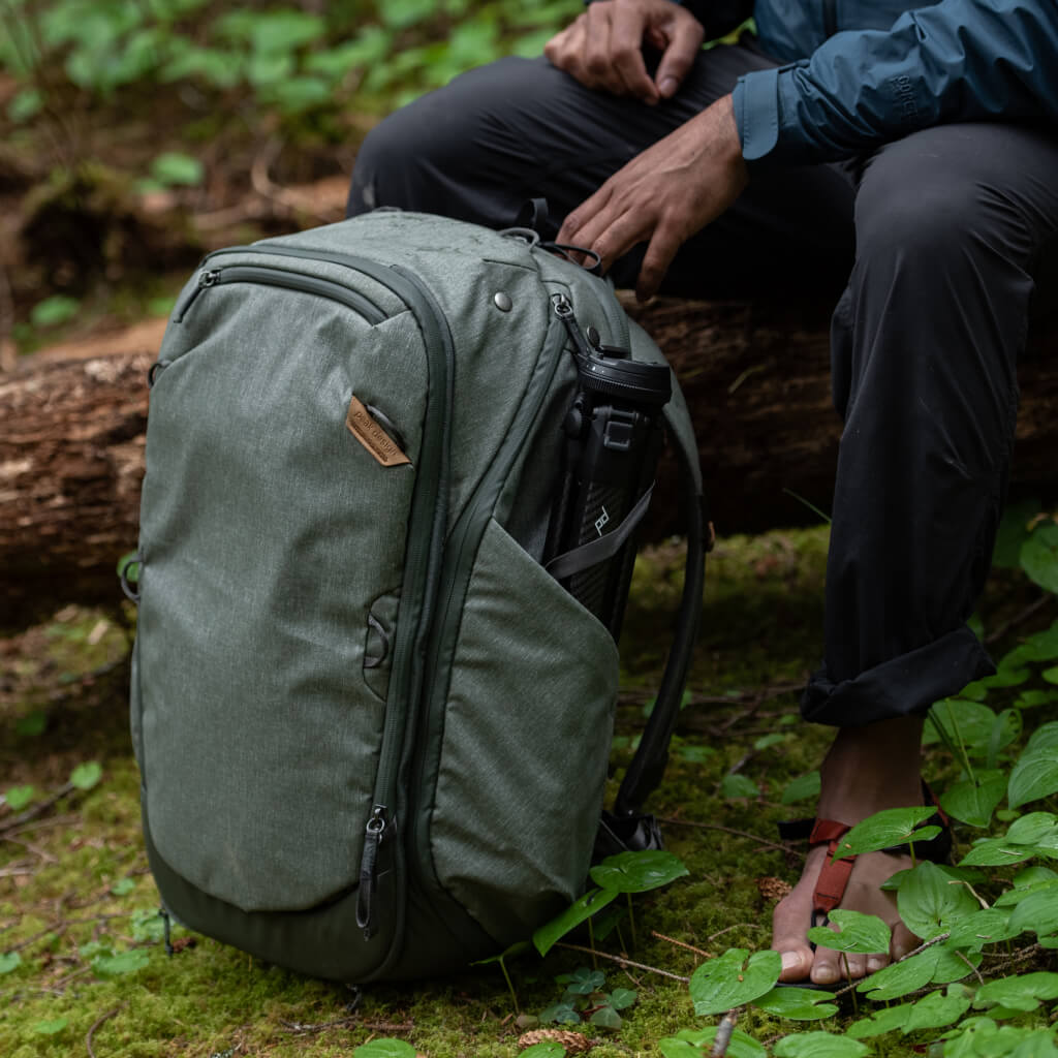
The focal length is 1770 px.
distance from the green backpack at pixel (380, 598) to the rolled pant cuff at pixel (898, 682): 0.38 metres
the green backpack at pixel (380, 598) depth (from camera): 1.26 metres
